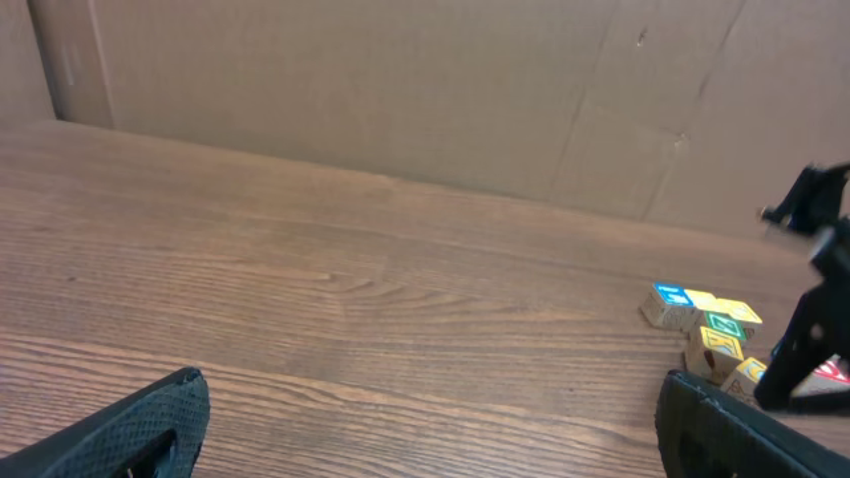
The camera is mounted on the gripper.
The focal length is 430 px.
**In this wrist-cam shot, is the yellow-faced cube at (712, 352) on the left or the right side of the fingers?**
Right

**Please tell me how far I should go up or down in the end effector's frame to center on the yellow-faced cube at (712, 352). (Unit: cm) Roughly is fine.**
Down 16 cm

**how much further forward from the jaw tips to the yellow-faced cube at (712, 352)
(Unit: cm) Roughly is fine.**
Approx. 20 cm

